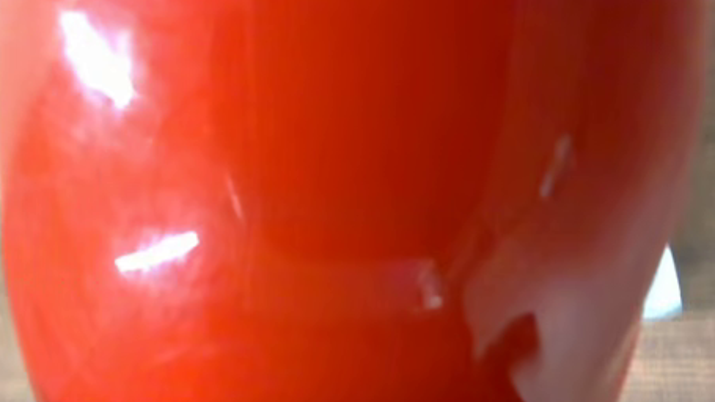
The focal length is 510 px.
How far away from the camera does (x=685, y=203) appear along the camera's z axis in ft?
0.612

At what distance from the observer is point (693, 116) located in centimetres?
19.1

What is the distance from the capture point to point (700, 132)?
18.9 cm

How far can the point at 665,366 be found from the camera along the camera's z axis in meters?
0.180
